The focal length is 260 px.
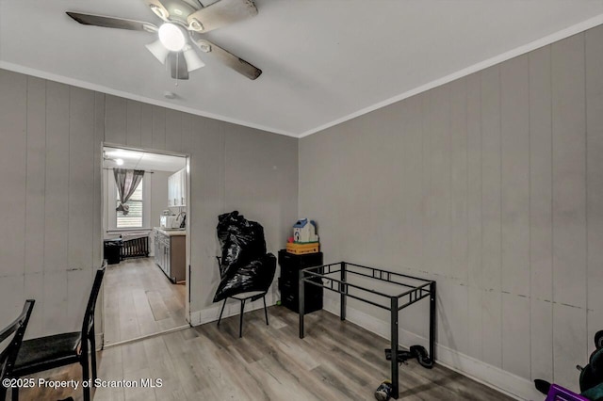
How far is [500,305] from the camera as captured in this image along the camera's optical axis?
2.04 m

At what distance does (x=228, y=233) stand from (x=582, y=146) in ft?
10.5

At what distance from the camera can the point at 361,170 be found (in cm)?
314

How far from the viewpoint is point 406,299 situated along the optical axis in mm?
2707

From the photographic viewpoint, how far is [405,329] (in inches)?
105

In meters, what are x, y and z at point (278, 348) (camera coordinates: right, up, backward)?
(-0.23, -1.47, -2.57)

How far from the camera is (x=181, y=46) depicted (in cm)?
153

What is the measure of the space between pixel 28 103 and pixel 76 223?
1123mm

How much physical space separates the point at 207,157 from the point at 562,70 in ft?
11.0

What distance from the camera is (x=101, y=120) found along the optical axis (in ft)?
8.52

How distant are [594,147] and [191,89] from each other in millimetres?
3259

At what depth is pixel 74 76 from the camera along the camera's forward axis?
239cm

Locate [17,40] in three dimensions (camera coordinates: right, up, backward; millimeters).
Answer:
(-2066, 1169, -1886)

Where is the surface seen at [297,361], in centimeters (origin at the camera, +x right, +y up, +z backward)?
(-4, -147, -236)

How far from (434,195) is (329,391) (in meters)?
1.89

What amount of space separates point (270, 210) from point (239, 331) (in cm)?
162

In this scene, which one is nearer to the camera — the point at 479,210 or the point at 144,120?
the point at 479,210

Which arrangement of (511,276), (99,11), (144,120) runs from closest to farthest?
(99,11) < (511,276) < (144,120)

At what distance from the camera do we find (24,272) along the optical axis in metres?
2.25

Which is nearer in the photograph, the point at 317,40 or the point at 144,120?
the point at 317,40

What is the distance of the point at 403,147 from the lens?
2.71 meters

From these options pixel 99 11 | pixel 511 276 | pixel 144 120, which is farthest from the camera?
pixel 144 120

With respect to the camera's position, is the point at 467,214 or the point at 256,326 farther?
the point at 256,326
